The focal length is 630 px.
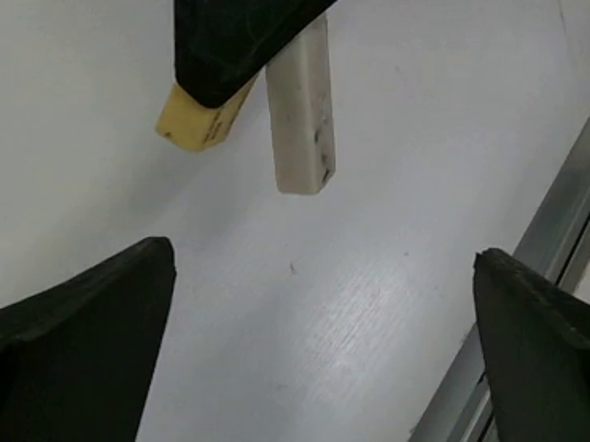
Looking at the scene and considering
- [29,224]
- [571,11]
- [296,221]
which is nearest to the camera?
[29,224]

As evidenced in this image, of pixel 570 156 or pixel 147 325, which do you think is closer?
pixel 147 325

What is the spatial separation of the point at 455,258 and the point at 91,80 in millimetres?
225

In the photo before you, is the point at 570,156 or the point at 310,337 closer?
the point at 310,337

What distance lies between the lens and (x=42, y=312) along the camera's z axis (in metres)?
0.10

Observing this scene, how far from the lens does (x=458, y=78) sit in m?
0.40

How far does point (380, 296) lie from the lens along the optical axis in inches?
13.58

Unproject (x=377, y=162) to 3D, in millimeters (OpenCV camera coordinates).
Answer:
(49, -34, 362)

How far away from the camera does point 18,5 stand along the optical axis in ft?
0.96

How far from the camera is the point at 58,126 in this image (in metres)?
0.29

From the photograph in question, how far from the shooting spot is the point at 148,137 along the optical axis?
1.005 ft

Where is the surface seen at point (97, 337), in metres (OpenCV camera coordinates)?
(-0.034, 0.020, 0.112)

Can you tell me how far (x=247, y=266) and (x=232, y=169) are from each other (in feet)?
0.16

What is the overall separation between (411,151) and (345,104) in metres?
0.05

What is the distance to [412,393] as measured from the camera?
34.1 centimetres

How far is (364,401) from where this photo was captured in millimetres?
328

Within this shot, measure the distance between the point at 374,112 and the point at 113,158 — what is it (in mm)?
154

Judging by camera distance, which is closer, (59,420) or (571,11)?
(59,420)

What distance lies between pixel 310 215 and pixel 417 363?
0.333 ft

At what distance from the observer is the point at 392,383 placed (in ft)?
1.11

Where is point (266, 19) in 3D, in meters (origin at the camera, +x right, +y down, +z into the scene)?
(-0.006, -0.045, 0.139)

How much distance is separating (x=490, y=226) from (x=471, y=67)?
0.11 m

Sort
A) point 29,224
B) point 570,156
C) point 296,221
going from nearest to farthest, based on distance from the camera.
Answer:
point 29,224 → point 296,221 → point 570,156
